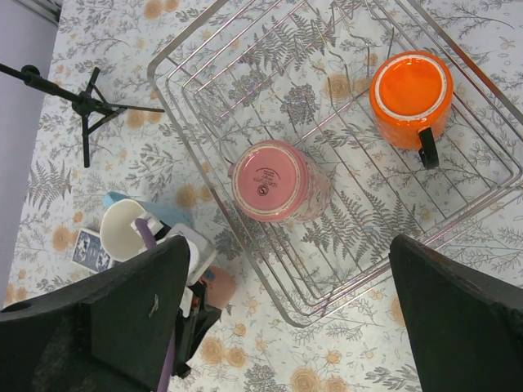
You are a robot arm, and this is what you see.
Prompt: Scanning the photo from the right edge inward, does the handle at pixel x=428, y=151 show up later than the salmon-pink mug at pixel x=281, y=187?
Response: no

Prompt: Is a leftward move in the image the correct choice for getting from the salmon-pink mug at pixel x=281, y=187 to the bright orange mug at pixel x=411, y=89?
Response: no

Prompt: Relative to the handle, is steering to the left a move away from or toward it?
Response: away from

